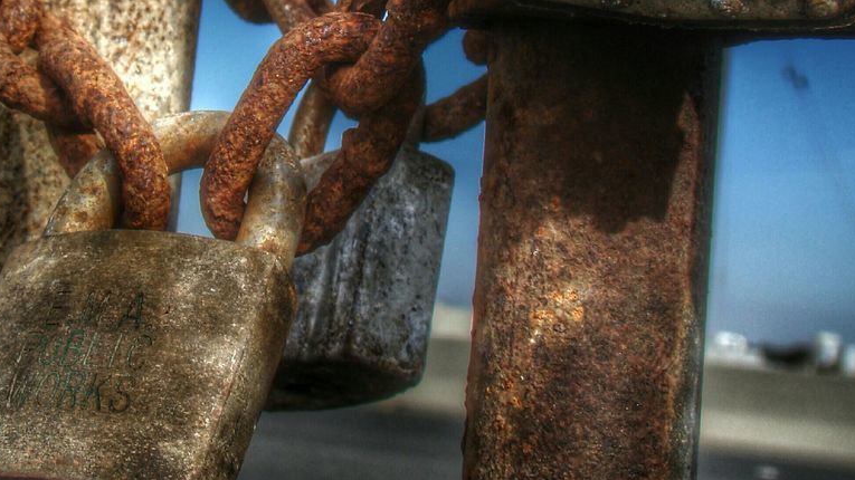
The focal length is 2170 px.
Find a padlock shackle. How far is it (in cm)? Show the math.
Position in the image: (191, 153)
Opposite edges: (72, 181), (306, 190)
Size in pixels = √((306 − 72)² + (190 − 181)²) = 234 px
Real size ≈ 4.1 cm
Distance = focal length × real size / size in pixels = 2170 × 4.1 / 234 = 38.0 cm
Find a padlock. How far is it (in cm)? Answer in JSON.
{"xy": [117, 374], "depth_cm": 35.0}
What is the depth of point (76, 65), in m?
0.389
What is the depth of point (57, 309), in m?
0.362
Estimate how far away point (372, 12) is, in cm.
38.1
